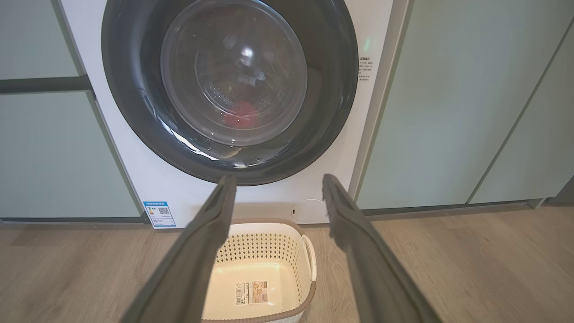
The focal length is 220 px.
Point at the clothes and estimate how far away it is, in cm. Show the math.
Pixel: (242, 114)
Opposite edges: (231, 111), (258, 120)
Size in pixels = sqrt((258 - 231)^2 + (120 - 111)^2) = 28 px
Actual size ≈ 6.6 cm
Depth = focal length * actual size / size in pixels = 220 * 6.6 / 28 = 51.9 cm
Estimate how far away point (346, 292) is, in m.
0.564
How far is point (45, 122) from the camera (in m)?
0.475
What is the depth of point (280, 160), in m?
0.525
